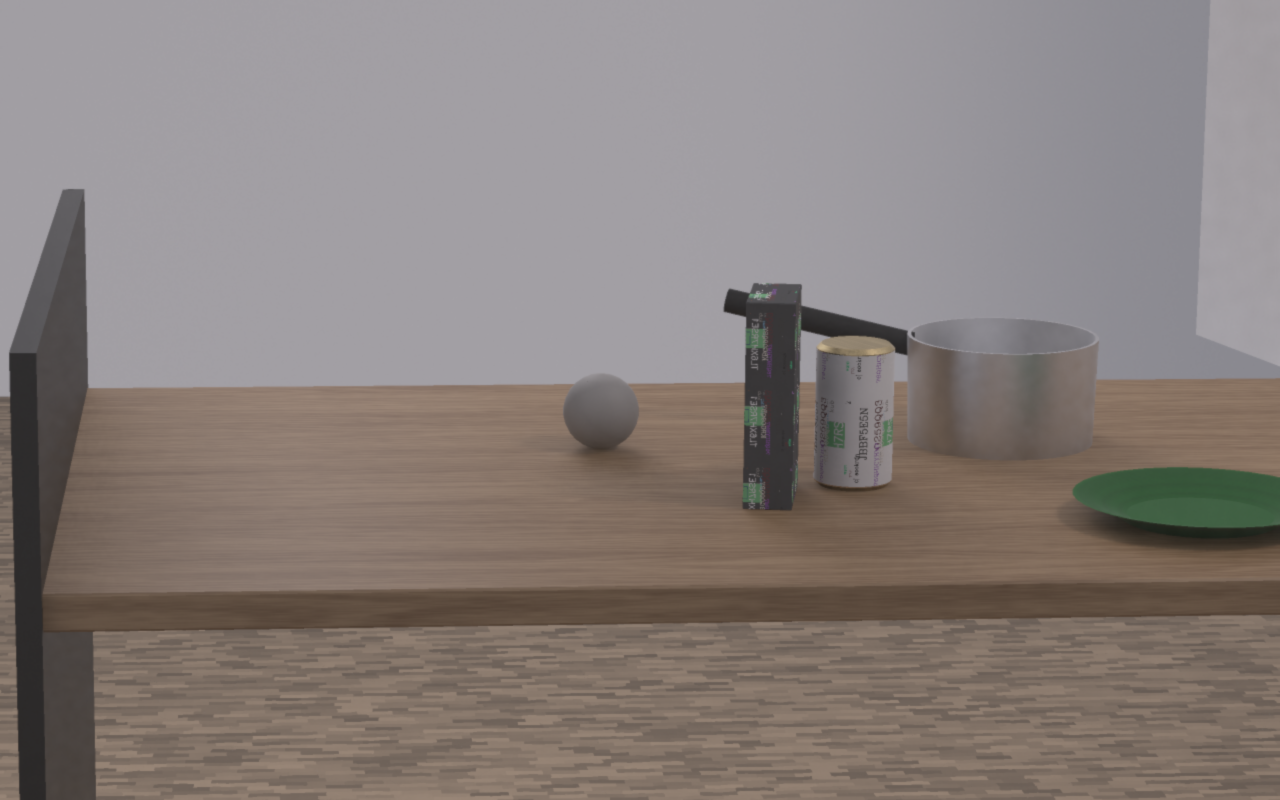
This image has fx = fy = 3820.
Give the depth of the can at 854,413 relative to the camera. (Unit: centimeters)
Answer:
320 cm
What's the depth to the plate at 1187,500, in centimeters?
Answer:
318 cm
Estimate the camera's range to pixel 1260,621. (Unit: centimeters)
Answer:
620 cm
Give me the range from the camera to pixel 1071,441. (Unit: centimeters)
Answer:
336 cm
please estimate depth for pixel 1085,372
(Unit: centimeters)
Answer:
336 cm
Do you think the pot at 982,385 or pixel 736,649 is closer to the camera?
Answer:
the pot at 982,385
